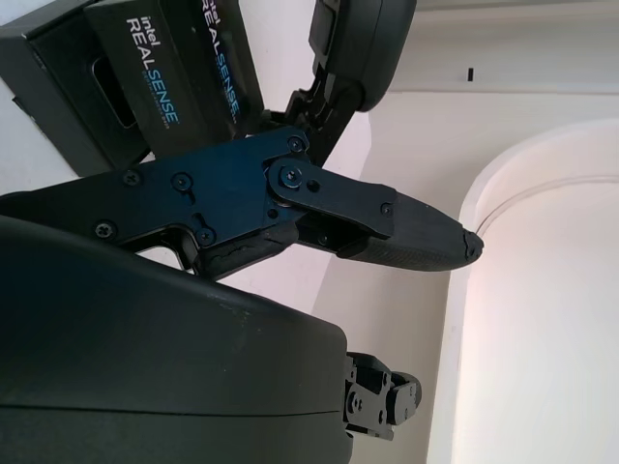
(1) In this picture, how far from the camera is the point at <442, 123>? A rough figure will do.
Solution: about 1.3 metres
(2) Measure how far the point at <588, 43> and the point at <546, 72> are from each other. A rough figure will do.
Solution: about 0.2 metres
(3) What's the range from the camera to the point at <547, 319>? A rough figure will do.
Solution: about 0.9 metres
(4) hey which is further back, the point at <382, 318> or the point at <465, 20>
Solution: the point at <465, 20>
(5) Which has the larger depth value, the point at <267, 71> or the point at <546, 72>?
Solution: the point at <546, 72>
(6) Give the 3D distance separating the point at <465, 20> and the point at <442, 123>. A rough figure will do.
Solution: about 0.7 metres
